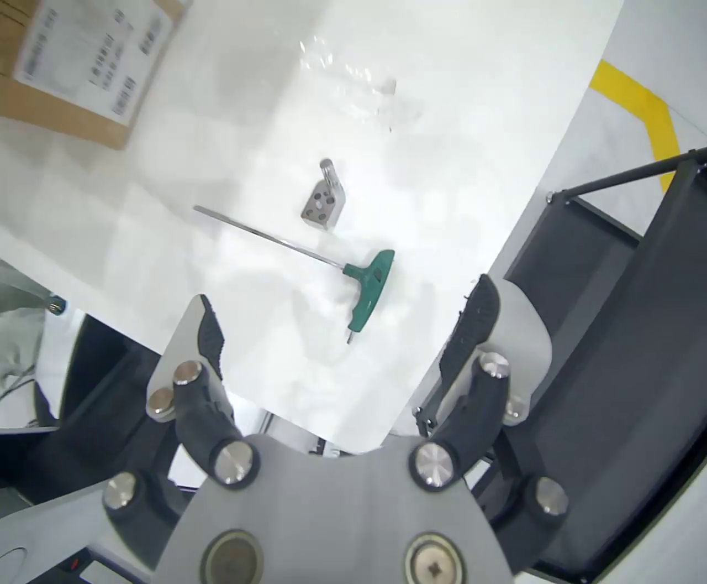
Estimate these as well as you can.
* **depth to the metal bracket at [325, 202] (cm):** 21.3
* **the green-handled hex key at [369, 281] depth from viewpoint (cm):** 22.3
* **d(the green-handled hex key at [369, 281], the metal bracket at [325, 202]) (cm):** 7.4
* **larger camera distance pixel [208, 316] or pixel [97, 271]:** pixel [97, 271]
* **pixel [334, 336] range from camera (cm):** 24.9
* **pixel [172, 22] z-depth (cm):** 20.8
